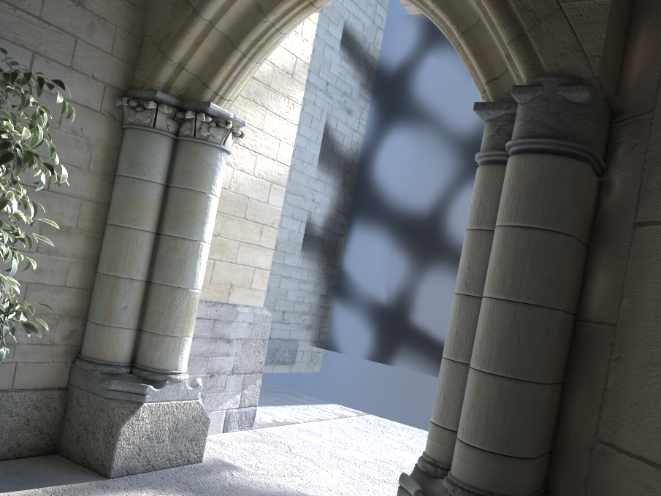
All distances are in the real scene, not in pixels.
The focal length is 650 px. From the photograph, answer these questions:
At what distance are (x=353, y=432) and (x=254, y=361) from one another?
1029 millimetres

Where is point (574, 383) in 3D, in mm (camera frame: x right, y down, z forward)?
(806, 449, 2108)

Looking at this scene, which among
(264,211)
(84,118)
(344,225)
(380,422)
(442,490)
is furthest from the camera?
(380,422)

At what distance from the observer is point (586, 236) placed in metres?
2.12

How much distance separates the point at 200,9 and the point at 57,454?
213 centimetres

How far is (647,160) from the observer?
1993 mm

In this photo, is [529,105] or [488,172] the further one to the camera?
[488,172]

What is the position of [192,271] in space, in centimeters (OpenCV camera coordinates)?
(-65, 11, 307)

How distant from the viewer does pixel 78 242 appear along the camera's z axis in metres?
2.99

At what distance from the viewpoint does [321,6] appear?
2.96 m

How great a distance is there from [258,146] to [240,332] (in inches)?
44.8

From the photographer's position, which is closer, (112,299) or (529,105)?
(529,105)

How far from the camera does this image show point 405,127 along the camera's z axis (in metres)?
4.46

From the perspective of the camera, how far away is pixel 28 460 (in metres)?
2.83

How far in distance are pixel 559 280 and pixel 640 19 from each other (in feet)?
3.12

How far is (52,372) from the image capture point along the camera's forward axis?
295 centimetres

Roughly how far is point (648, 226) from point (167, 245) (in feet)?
6.72

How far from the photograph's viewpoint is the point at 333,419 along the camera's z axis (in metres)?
4.96

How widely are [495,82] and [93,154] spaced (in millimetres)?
1814

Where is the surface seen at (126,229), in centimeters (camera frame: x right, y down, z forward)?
(-94, -9, 299)

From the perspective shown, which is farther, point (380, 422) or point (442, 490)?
point (380, 422)

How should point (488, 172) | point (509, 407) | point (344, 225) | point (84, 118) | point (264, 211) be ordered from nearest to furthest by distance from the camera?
1. point (509, 407)
2. point (488, 172)
3. point (84, 118)
4. point (264, 211)
5. point (344, 225)

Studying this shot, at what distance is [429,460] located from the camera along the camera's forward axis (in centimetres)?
221
